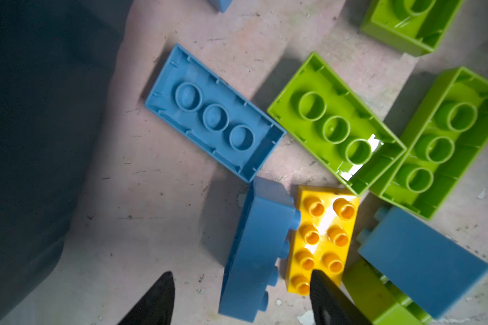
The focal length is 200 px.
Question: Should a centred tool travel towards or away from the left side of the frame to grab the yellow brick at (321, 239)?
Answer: away from

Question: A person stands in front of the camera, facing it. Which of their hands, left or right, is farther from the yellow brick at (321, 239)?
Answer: right

